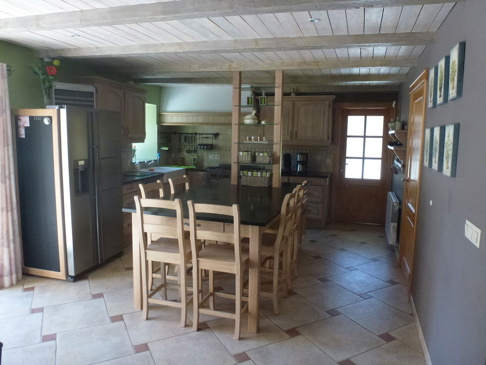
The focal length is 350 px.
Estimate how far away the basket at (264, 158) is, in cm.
439.4
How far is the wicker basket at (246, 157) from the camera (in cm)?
446.8
